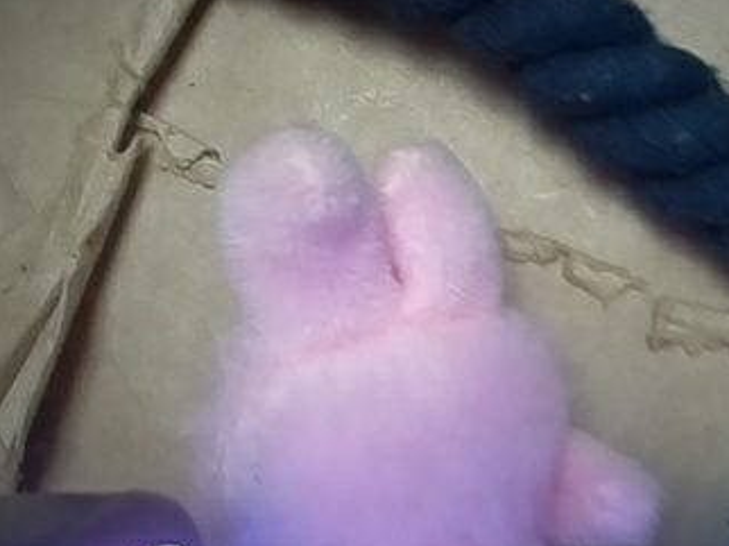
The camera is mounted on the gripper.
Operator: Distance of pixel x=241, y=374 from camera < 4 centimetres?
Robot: No
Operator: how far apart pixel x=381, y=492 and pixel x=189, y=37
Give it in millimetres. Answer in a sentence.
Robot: As the crow flies, pixel x=381, y=492 to pixel x=189, y=37 is 71 millimetres.
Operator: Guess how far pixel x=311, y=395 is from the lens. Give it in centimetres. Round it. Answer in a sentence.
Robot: From the viewpoint of this photo, pixel x=311, y=395 is 7 centimetres away.
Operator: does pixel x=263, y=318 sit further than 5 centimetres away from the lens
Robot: Yes
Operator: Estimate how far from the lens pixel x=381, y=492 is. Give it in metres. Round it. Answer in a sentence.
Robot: In this image, the depth of pixel x=381, y=492 is roughly 0.07 metres.
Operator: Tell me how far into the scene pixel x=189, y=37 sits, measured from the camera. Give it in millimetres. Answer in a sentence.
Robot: The estimated depth of pixel x=189, y=37 from the camera is 109 millimetres.
